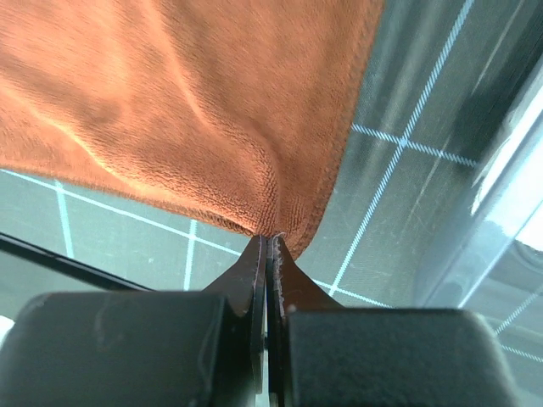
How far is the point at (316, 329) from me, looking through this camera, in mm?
Around 32 millimeters.

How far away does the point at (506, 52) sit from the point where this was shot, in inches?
Somewhere near 5.4 inches.

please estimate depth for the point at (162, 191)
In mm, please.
Close to 180 millimeters.

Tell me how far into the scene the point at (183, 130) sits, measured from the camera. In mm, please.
It's 175 millimeters away.

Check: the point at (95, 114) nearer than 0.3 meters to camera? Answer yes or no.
yes

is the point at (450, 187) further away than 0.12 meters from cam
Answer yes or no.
yes

